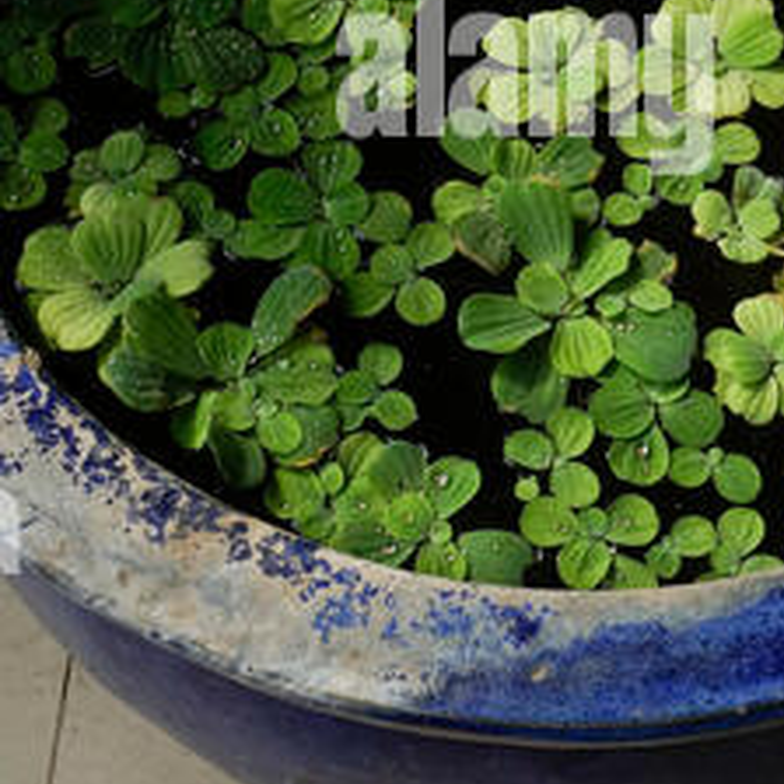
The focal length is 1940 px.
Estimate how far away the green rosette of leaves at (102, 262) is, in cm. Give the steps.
Opposite edges: (39, 333), (204, 242)
Physical span ≈ 11.9 cm
Span in pixels = √((204 − 39)² + (333 − 242)²) = 188 px
Distance = focal length × physical span ÷ span in pixels = 1940 × 11.9 ÷ 188 = 122.8 cm
